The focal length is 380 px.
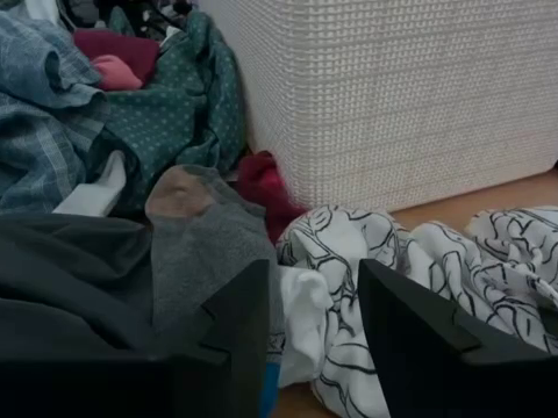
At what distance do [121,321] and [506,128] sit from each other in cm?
29.3

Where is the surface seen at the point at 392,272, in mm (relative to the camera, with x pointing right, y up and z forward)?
(29, -16, 95)

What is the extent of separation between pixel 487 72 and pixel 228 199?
0.190 m

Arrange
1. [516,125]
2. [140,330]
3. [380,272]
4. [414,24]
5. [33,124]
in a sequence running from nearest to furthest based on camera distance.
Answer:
[380,272], [140,330], [414,24], [33,124], [516,125]

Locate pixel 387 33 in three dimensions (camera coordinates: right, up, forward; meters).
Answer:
(0.058, 0.093, 0.199)

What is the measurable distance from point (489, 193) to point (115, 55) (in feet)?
1.125

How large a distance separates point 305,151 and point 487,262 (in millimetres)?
122

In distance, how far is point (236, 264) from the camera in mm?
209

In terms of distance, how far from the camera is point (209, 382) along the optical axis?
4.8cm

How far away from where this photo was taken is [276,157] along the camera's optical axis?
28.9 cm

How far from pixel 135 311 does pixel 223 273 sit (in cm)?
5.0

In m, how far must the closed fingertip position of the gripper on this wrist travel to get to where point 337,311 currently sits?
0.093

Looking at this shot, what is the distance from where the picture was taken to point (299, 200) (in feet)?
0.898

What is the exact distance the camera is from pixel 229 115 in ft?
1.048

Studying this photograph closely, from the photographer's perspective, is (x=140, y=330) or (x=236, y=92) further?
(x=236, y=92)

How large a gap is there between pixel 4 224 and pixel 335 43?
0.186 metres

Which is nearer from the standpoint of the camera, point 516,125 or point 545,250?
point 545,250

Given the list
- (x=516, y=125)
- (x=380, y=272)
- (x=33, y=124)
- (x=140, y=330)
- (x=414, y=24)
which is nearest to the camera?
(x=380, y=272)

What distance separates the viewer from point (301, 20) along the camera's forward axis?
18.7 centimetres

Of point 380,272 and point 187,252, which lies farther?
point 187,252

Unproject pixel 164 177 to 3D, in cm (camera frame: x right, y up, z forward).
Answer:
(-8.2, 2.3, 27.0)

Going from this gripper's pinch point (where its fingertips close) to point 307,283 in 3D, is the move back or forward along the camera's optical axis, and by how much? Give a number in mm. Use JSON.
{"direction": "forward", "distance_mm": 71}

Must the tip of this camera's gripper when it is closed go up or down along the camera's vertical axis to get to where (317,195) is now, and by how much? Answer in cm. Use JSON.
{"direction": "up", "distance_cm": 2.9}

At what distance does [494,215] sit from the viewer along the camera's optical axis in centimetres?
22.5

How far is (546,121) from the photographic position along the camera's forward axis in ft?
0.973

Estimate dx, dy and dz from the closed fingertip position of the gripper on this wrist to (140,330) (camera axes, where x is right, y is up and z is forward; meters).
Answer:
(-0.075, -0.036, 0.063)

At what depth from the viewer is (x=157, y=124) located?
29.0cm
